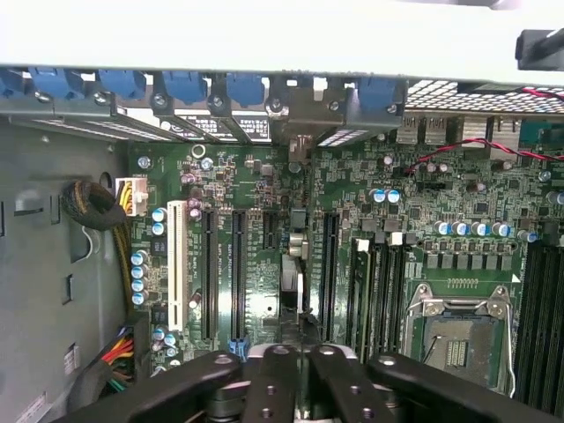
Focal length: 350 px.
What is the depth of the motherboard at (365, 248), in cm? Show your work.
True span ≈ 27.4 cm
Opposite edges: (131, 231), (526, 261)
Apparent span = √((526 − 131)² + (261 − 231)²) = 396 px
Depth = focal length × true span / apparent span = 350 × 27.4 / 396 = 24.2 cm
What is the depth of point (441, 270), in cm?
24.0
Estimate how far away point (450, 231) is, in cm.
23.5
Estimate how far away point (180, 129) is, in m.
0.17
